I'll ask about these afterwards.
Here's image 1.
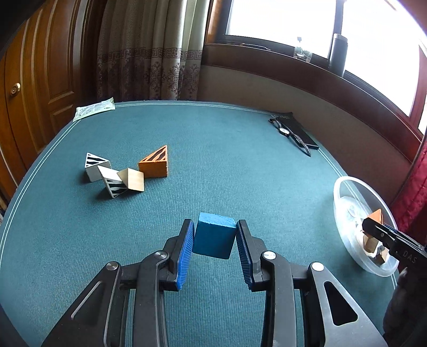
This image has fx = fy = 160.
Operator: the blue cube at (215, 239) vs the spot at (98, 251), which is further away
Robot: the spot at (98, 251)
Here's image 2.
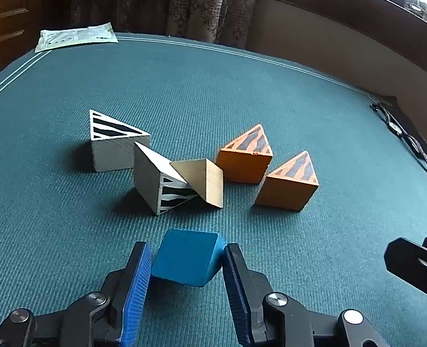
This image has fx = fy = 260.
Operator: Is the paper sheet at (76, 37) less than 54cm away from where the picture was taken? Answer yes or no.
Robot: yes
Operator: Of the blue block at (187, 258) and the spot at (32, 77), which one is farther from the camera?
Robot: the spot at (32, 77)
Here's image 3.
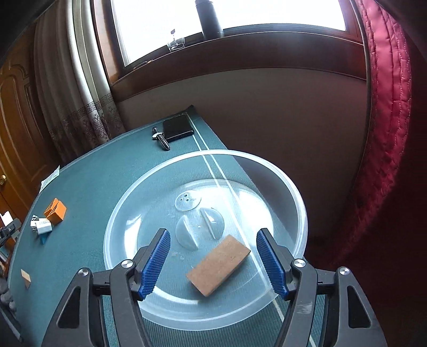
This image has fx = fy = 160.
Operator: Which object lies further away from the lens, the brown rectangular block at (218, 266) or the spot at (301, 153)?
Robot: the spot at (301, 153)
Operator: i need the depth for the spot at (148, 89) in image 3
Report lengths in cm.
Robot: approx. 54.1cm
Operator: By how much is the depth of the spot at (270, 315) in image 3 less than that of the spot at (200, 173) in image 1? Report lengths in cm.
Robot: 14.7cm
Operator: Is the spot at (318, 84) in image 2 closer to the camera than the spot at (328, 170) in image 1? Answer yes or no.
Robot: no
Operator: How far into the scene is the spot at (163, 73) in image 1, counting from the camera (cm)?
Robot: approx. 59.9cm
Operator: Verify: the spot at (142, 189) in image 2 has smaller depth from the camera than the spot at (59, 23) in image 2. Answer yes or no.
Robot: yes
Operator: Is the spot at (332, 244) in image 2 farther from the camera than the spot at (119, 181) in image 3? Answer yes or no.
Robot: no
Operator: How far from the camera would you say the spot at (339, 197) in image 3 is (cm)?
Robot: approx. 49.5cm
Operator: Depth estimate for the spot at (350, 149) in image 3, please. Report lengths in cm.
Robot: approx. 36.8cm
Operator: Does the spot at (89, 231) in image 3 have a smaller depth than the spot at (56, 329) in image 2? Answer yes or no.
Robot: no
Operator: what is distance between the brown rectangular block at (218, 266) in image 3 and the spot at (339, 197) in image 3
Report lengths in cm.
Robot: approx. 59.2cm
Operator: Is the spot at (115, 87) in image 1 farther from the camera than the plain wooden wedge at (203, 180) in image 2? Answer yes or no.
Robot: yes
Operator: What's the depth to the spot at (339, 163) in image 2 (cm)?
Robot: approx. 25.4cm
